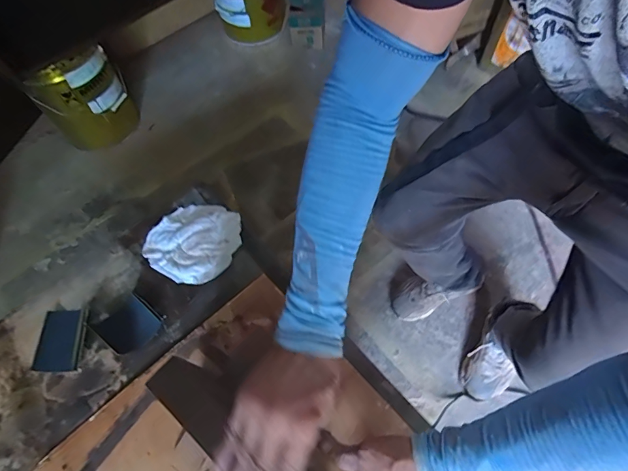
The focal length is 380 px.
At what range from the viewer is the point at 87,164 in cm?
139.8

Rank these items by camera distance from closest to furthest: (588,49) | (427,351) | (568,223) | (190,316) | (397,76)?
(588,49) → (397,76) → (568,223) → (190,316) → (427,351)

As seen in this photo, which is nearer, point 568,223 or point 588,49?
point 588,49

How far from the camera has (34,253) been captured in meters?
1.244

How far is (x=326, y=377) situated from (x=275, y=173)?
1.062 metres

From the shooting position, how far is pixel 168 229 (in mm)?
762

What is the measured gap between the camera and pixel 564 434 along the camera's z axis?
32.4 centimetres

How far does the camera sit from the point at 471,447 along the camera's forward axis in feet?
1.217

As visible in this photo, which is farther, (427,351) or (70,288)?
(427,351)

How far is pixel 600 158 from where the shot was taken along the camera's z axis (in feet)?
1.440

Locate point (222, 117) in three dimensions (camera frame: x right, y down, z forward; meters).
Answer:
(-0.360, -0.462, 1.493)

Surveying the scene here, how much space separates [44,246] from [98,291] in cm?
71.7

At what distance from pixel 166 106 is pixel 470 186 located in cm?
132.5

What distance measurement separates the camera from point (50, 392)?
2.098ft

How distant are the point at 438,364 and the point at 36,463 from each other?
0.879 m

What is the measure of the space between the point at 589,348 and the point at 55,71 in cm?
143.6

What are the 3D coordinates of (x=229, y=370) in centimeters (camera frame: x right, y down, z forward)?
(-13.7, 22.0, 61.7)

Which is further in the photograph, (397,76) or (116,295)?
(116,295)

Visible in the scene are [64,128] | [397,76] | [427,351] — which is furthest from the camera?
[64,128]

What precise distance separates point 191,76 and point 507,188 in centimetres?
142.3

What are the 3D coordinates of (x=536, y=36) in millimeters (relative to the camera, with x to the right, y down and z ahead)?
(169, -151, 289)

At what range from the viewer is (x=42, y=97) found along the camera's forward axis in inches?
45.45

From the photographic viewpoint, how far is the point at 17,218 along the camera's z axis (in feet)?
4.176
